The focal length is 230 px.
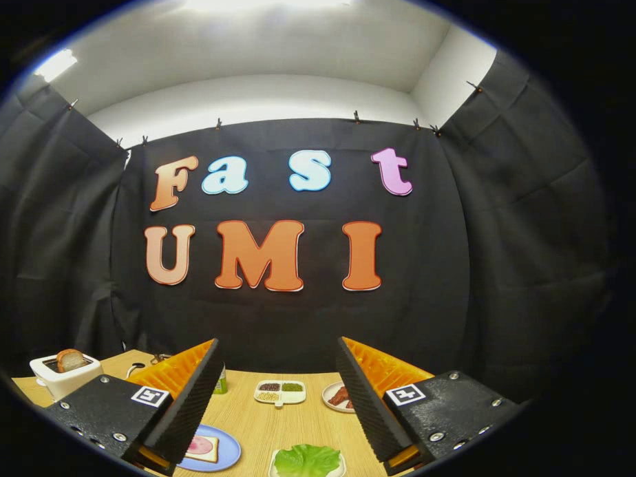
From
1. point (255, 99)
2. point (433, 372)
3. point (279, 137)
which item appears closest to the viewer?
point (433, 372)

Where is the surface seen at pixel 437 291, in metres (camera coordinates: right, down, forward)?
(0.520, 0.246, 0.848)

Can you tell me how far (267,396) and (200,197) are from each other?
39.49 inches

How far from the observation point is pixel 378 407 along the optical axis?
0.205ft

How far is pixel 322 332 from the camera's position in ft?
2.727

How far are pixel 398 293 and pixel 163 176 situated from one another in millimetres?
1368

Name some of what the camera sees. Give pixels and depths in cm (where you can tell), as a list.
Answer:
- blue plate (224,455)
- leafy greens (307,462)
- browned bread slice (71,359)
- green-labelled bottle (222,383)
- white divided dish (281,391): 53.9 cm
- small white tray (274,475)

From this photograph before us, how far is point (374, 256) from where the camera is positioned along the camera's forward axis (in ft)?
2.964

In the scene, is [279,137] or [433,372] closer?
[433,372]

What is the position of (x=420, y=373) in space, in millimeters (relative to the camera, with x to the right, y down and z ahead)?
(56, 75, 85)

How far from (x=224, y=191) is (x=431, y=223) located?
3.162ft

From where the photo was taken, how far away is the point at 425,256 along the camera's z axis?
2.951ft

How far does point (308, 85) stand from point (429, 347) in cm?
203.9

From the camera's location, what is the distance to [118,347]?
2.376ft

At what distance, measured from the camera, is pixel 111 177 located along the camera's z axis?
36.49 inches

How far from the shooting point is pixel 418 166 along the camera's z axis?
1.020 m

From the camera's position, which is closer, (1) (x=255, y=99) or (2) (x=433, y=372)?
(2) (x=433, y=372)

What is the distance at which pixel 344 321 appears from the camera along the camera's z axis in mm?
843
